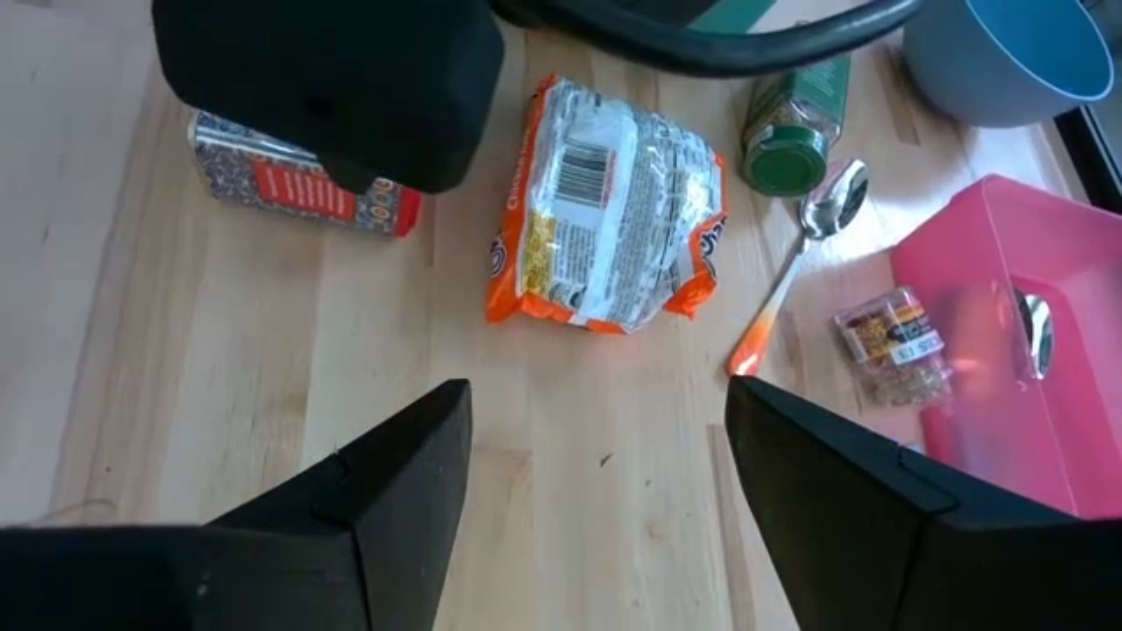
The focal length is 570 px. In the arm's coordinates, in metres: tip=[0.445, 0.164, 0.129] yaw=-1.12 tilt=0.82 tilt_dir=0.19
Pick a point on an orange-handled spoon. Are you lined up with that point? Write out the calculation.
Orange-handled spoon: at (831, 204)
Spot straight below the gripper: (494, 490)
Offset right in the picture ≈ 0.189 m
Offset up in the picture ≈ 0.165 m
Picture right, in the arm's axes = (cos(yaw), sin(yaw)) = (cos(-1.12), sin(-1.12)) = (0.436, -0.900)
Picture up, in the arm's axes = (-sin(yaw), cos(yaw)) = (0.900, 0.436)
Move = offset right × picture right + offset up × picture up = 0.189 × (0.436, -0.900) + 0.165 × (0.900, 0.436) = (0.231, -0.098) m
Target = tip + move = (0.445, 0.164) + (0.231, -0.098) = (0.676, 0.066) m
Length of the move = √(0.231² + (-0.098)²) = 0.251 m
Lined up (within 0.02 m)? 0.251 ≥ 0.02, so no
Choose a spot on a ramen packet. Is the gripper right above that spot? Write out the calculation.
Ramen packet: at (614, 216)
Spot straight below the gripper: (494, 490)
Offset right in the picture ≈ 0.042 m
Offset up in the picture ≈ 0.115 m
Picture right, in the arm's axes = (cos(yaw), sin(yaw)) = (cos(-1.12), sin(-1.12)) = (0.436, -0.900)
Picture up, in the arm's axes = (-sin(yaw), cos(yaw)) = (0.900, 0.436)
Move = offset right × picture right + offset up × picture up = 0.042 × (0.436, -0.900) + 0.115 × (0.900, 0.436) = (0.122, 0.012) m
Target = tip + move = (0.445, 0.164) + (0.122, 0.012) = (0.567, 0.176) m
Length of the move = √(0.122² + 0.012²) = 0.123 m
Lined up (within 0.02 m)? 0.123 ≥ 0.02, so no
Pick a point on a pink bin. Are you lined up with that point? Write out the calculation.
Pink bin: at (1026, 432)
Spot straight below the gripper: (494, 490)
Offset right in the picture ≈ 0.247 m
Offset up in the picture ≈ 0.030 m
Picture right, in the arm's axes = (cos(yaw), sin(yaw)) = (cos(-1.12), sin(-1.12)) = (0.436, -0.900)
Picture up, in the arm's axes = (-sin(yaw), cos(yaw)) = (0.900, 0.436)
Move = offset right × picture right + offset up × picture up = 0.247 × (0.436, -0.900) + 0.030 × (0.900, 0.436) = (0.135, -0.209) m
Target = tip + move = (0.445, 0.164) + (0.135, -0.209) = (0.580, -0.045) m
Length of the move = √(0.135² + (-0.209)²) = 0.249 m
Lined up (within 0.02 m)? 0.249 ≥ 0.02, so no
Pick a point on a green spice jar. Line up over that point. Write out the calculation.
Green spice jar: at (796, 107)
Spot straight below the gripper: (494, 490)
Offset right in the picture ≈ 0.154 m
Offset up in the picture ≈ 0.206 m
Picture right, in the arm's axes = (cos(yaw), sin(yaw)) = (cos(-1.12), sin(-1.12)) = (0.436, -0.900)
Picture up, in the arm's axes = (-sin(yaw), cos(yaw)) = (0.900, 0.436)
Move = offset right × picture right + offset up × picture up = 0.154 × (0.436, -0.900) + 0.206 × (0.900, 0.436) = (0.253, -0.049) m
Target = tip + move = (0.445, 0.164) + (0.253, -0.049) = (0.698, 0.115) m
Length of the move = √(0.253² + (-0.049)²) = 0.258 m
Already lined up (within 0.02 m)? 0.258 ≥ 0.02, so no
